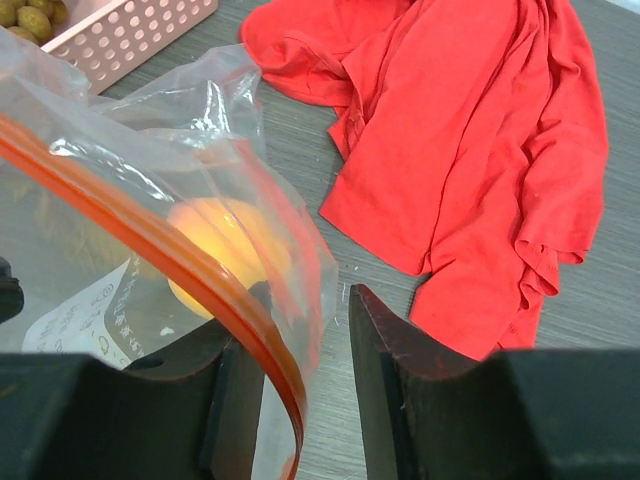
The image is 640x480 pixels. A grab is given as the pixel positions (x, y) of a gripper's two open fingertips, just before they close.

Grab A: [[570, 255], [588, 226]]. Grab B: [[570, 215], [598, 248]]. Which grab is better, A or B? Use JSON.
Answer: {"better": "B", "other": "slips"}

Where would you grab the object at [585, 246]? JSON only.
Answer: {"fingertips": [[569, 221], [592, 255]]}

